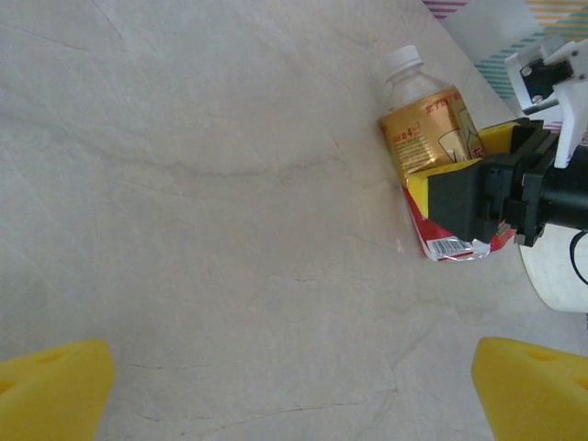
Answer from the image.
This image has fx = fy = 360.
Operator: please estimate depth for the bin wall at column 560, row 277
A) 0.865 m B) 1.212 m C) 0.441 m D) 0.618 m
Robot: C)
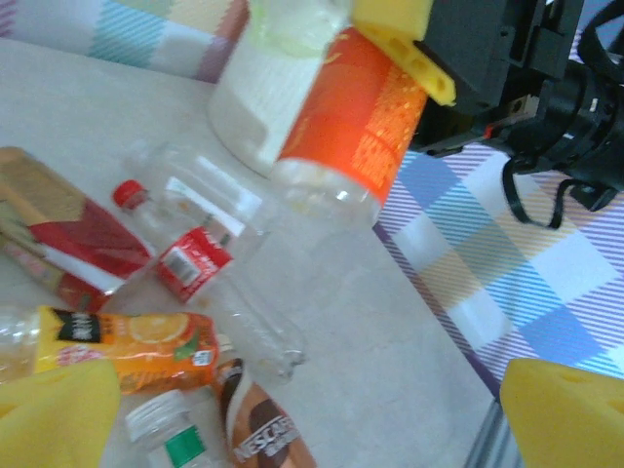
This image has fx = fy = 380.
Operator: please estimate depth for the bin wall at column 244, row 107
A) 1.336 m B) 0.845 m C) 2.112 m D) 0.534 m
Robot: D)
